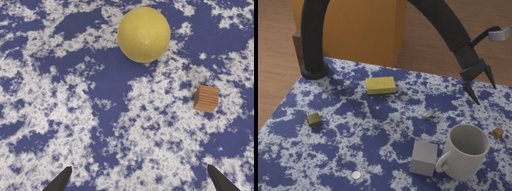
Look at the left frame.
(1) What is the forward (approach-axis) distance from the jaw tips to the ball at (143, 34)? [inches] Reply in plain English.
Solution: Counting only the direction the gripper points, the ball at (143, 34) is ahead of the jaw tips by 3.3 in.
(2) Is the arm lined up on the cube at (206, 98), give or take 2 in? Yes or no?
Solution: no
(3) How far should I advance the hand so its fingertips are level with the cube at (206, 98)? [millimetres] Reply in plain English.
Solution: Along the gripper's pointing direction, the cube at (206, 98) lies ahead of the fingertips by 70 mm.
